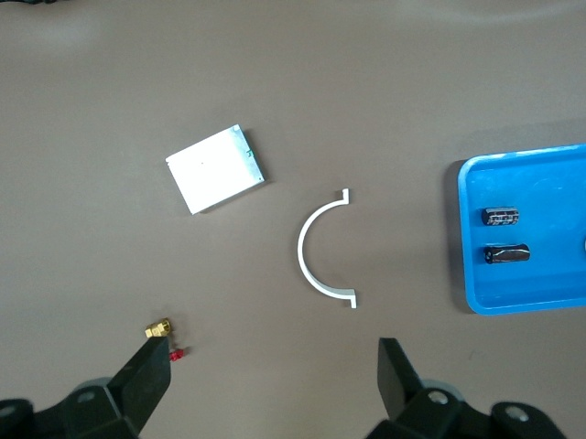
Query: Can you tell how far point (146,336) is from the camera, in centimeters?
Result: Point (146,336) sits about 60.5 cm away.
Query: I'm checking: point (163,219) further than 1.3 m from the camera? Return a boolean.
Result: False
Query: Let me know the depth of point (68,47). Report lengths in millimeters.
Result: Roughly 585 mm.
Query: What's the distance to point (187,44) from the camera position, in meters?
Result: About 0.582 m from the camera.
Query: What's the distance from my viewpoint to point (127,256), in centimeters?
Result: Roughly 61.5 cm from the viewpoint.
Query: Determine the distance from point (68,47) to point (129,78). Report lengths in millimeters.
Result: About 113 mm, straight-line.
